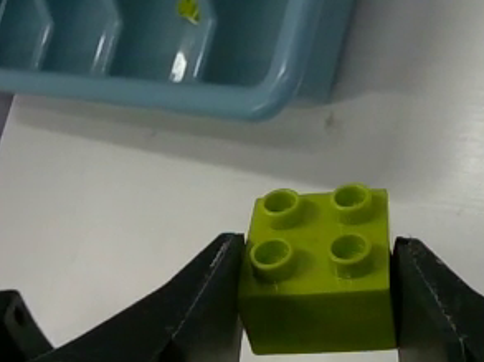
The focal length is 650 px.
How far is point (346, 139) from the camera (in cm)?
41.8
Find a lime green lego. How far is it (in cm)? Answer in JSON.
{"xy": [316, 291], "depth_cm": 12.8}
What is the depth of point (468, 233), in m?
0.349
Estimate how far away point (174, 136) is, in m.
0.532
